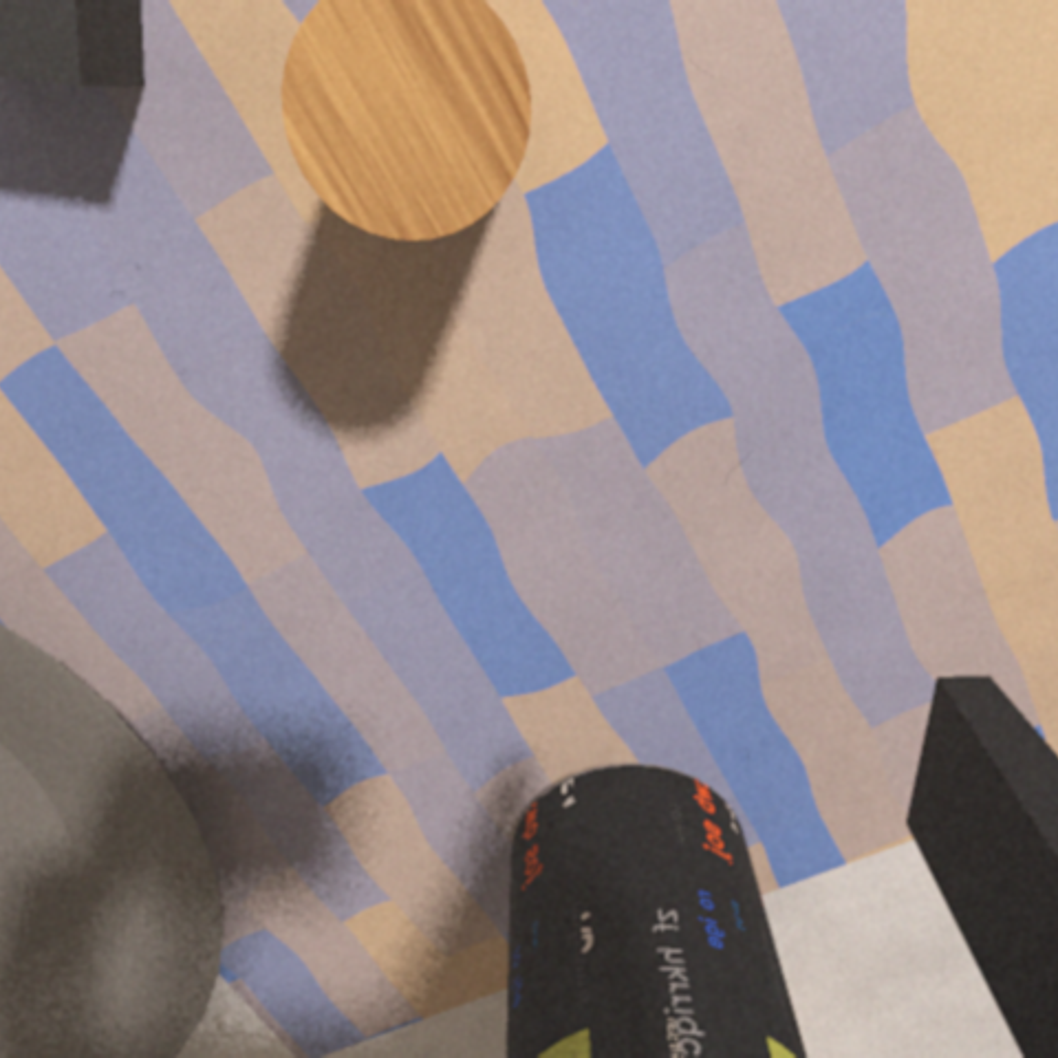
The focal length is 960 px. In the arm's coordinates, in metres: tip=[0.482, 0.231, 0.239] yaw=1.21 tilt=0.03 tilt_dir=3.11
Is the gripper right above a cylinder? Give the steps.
Cylinder: at (406, 111)
Spot straight below the gripper: (489, 369)
Offset right in the picture: about -0.008 m
Offset up in the picture: about 0.061 m
Picture right, in the arm's axes = (cos(yaw), sin(yaw)) = (cos(1.21), sin(1.21)) = (0.353, 0.936)
Picture up, in the arm's axes = (-sin(yaw), cos(yaw)) = (-0.936, 0.353)
Move = offset right * picture right + offset up * picture up = -0.008 * (0.353, 0.936) + 0.061 * (-0.936, 0.353) = (-0.060, 0.014) m
New position = tip + move = (0.482, 0.231) + (-0.060, 0.014) = (0.422, 0.245) m
Distance to move = sqrt((-0.060)^2 + 0.014^2) = 0.062 m
Lined up (within 0.02 m)? 0.062 >= 0.02, so no
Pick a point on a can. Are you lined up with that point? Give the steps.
Can: at (640, 926)
Spot straight below the gripper: (489, 369)
Offset right in the picture: about 0.035 m
Offset up in the picture: about -0.120 m
Picture right, in the arm's axes = (cos(yaw), sin(yaw)) = (cos(1.21), sin(1.21)) = (0.353, 0.936)
Picture up, in the arm's axes = (-sin(yaw), cos(yaw)) = (-0.936, 0.353)
Move = offset right * picture right + offset up * picture up = 0.035 * (0.353, 0.936) + (-0.120) * (-0.936, 0.353) = (0.125, -0.010) m
New position = tip + move = (0.482, 0.231) + (0.125, -0.010) = (0.607, 0.221) m
Distance to move = sqrt(0.125^2 + (-0.010)^2) = 0.125 m
Lined up (within 0.02 m)? 0.125 >= 0.02, so no
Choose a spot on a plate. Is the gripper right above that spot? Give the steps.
Plate: at (56, 860)
Spot straight below the gripper: (489, 369)
Offset right in the picture: about -0.144 m
Offset up in the picture: about -0.158 m
Picture right, in the arm's axes = (cos(yaw), sin(yaw)) = (cos(1.21), sin(1.21)) = (0.353, 0.936)
Picture up, in the arm's axes = (-sin(yaw), cos(yaw)) = (-0.936, 0.353)
Move = offset right * picture right + offset up * picture up = -0.144 * (0.353, 0.936) + (-0.158) * (-0.936, 0.353) = (0.097, -0.191) m
New position = tip + move = (0.482, 0.231) + (0.097, -0.191) = (0.579, 0.040) m
Distance to move = sqrt(0.097^2 + (-0.191)^2) = 0.214 m
Lined up (within 0.02 m)? 0.214 >= 0.02, so no
